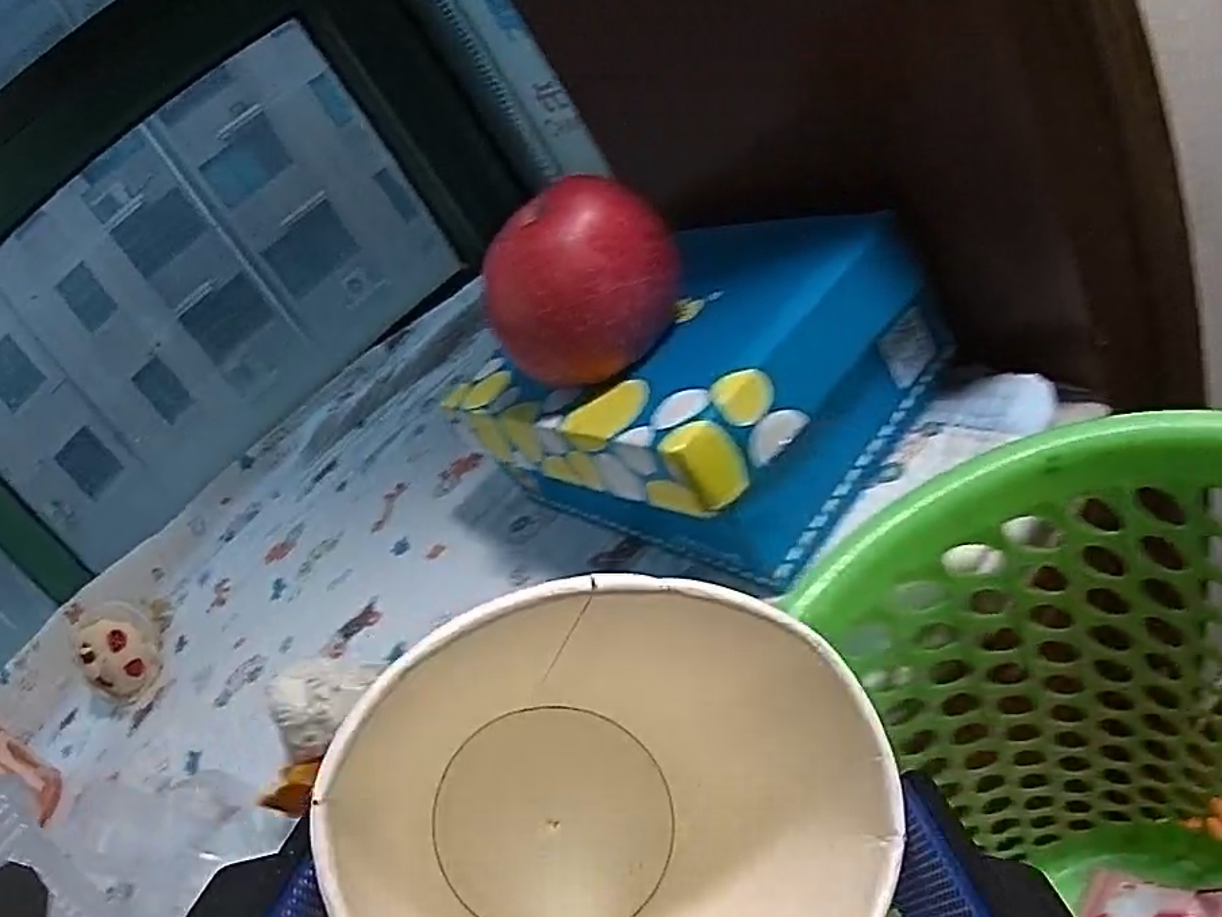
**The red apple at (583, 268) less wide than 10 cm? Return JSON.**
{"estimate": true}

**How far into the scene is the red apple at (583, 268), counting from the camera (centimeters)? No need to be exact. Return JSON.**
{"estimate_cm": 31}

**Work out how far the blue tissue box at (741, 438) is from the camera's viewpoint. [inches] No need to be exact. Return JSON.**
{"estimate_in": 12}

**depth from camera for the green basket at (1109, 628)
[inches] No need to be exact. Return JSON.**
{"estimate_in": 11}

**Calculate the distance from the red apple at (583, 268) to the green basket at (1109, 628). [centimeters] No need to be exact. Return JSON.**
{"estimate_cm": 25}

